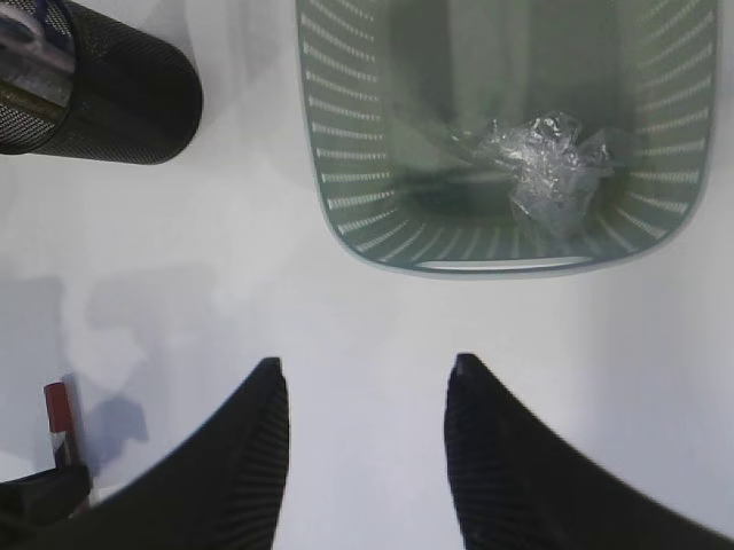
* **offset from gripper axis to the pen holder at pixel <104, 87>:** 0.123 metres to the left; 0.032 metres up
* **offset from gripper axis to the plastic sheet at pixel <549, 164>:** 0.085 metres to the right; 0.005 metres up
* **end effector approach distance the green basket at pixel <345, 217>:** 0.137 metres
* **the pen holder at pixel <104, 87> approach depth from fingertips:** 0.189 metres
* **left/right shift for the green basket at pixel <345, 217>:** 0.006 metres to the left
